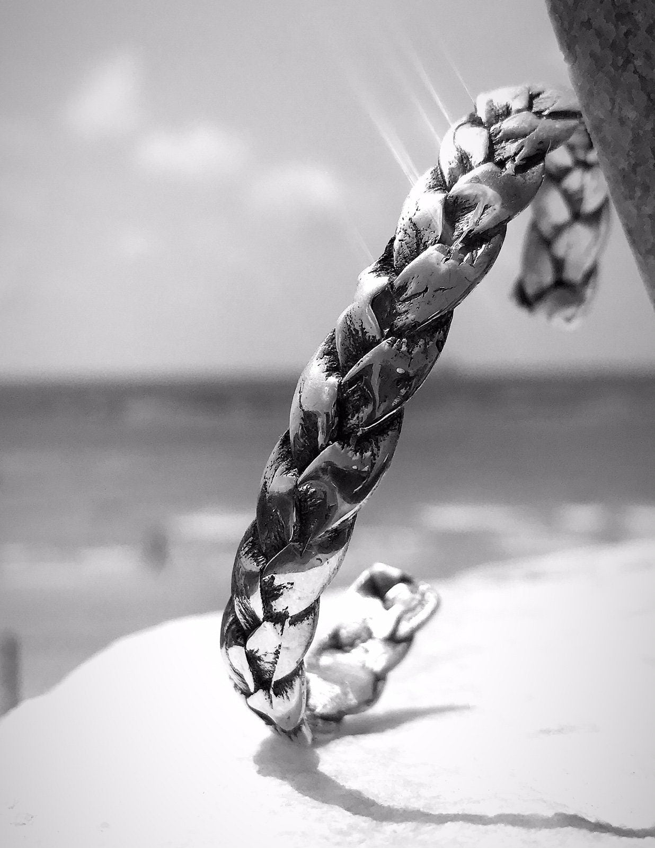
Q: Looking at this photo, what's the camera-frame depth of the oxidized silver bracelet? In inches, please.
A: roughly 4.5in
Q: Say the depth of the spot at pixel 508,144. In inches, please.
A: roughly 4.5in
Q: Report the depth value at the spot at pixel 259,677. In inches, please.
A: roughly 5.2in
